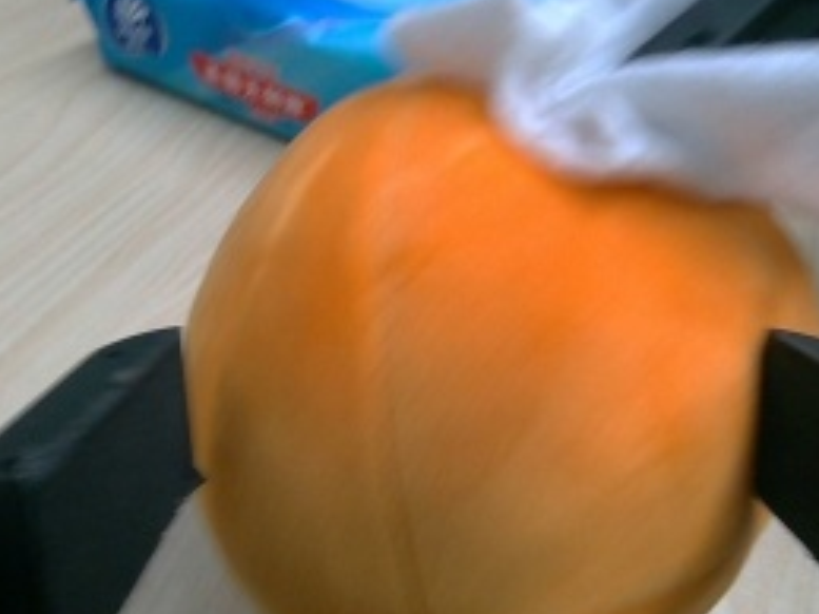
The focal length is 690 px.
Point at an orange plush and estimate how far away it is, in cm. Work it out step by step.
Pixel: (479, 324)
Endpoints: (202, 296), (754, 523)
Size in the image = sqrt((754 - 202)^2 + (523 - 296)^2) = 597 px
Real size ≈ 8.1 cm
Depth = focal length * real size / size in the image = 690 * 8.1 / 597 = 9.4 cm
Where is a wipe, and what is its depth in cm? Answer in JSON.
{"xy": [769, 121], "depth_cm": 9.2}
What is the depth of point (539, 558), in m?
0.088
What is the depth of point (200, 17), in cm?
26.6
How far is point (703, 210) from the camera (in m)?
0.092
